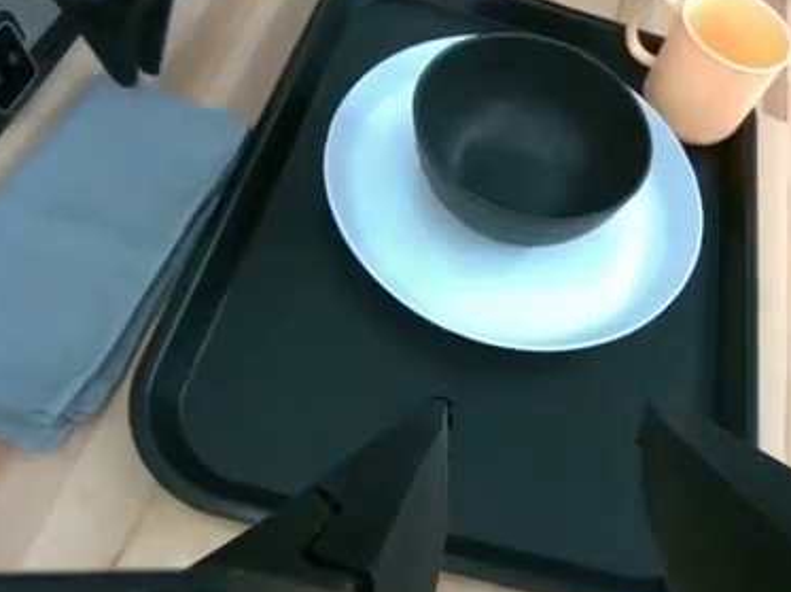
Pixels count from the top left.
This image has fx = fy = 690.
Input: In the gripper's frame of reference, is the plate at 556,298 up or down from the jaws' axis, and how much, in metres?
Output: down 0.090 metres
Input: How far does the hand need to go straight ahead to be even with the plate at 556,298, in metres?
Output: 0.331 metres
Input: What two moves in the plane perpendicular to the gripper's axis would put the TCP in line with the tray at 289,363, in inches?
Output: left 5.1 inches, then down 4.3 inches
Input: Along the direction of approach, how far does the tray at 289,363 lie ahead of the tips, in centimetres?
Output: 27.1 centimetres
